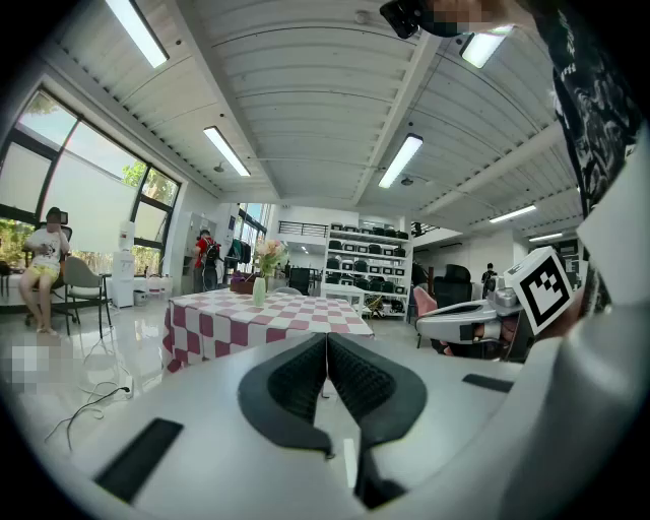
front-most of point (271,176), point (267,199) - Point (271,176)
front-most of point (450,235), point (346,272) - Point (346,272)
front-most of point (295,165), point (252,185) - Point (295,165)
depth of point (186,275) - 2.6 m
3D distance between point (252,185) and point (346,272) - 3.2 m
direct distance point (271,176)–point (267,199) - 1.0 m
